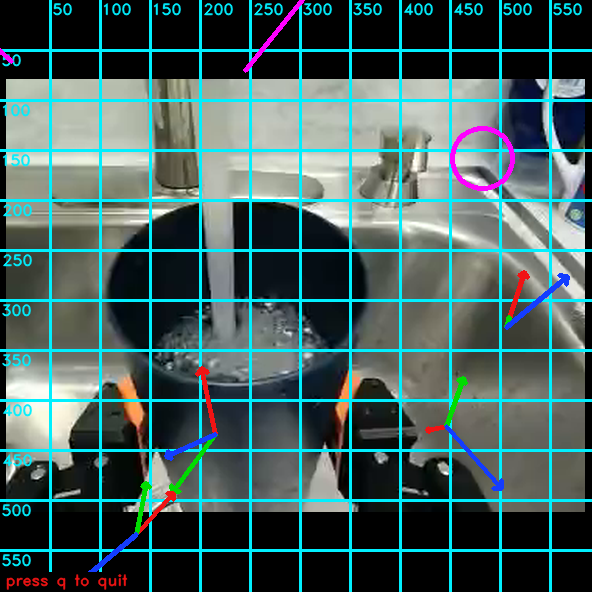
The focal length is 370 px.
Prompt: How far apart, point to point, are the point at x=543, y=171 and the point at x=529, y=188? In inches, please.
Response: roughly 0.7 inches

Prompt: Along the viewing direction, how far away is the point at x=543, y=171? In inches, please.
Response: roughly 15.7 inches

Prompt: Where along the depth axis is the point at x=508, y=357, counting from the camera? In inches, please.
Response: roughly 12.3 inches

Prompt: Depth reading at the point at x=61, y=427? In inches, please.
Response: roughly 14.4 inches

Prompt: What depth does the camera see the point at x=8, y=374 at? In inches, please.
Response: roughly 14.8 inches

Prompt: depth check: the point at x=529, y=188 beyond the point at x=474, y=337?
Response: yes

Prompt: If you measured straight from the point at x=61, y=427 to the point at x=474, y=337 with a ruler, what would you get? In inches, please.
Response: roughly 16.4 inches

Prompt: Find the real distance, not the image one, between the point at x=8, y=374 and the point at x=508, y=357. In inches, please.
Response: roughly 19.4 inches

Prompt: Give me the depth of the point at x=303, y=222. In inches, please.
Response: roughly 5.0 inches

